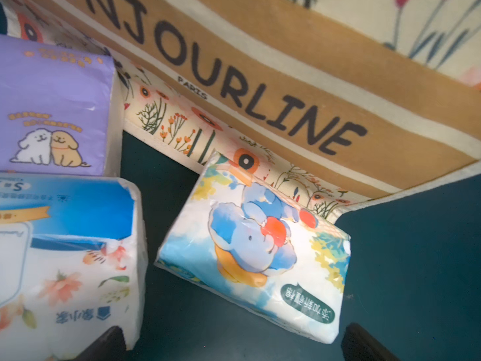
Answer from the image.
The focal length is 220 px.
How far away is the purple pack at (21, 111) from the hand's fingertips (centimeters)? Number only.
15.9
